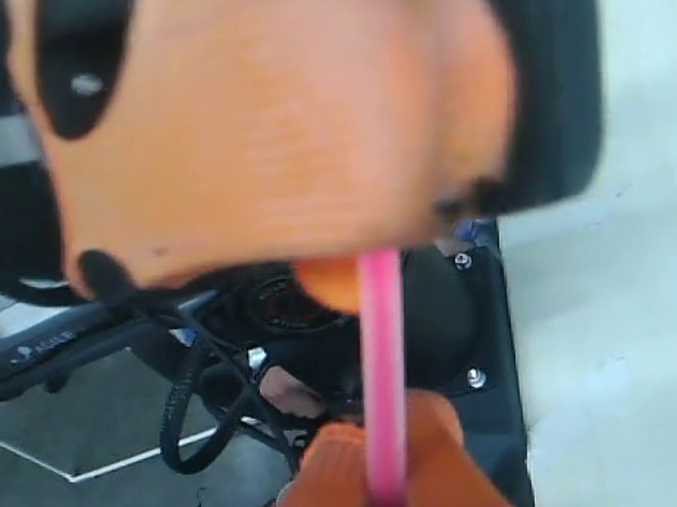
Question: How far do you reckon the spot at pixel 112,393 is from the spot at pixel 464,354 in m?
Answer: Roughly 1.6 m

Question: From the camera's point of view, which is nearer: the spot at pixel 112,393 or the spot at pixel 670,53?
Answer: The spot at pixel 670,53

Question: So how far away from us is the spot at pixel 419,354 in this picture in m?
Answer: Roughly 0.4 m

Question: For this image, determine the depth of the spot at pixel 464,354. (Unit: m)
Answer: Roughly 0.4 m

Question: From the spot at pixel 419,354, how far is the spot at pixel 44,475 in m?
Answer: Roughly 1.7 m

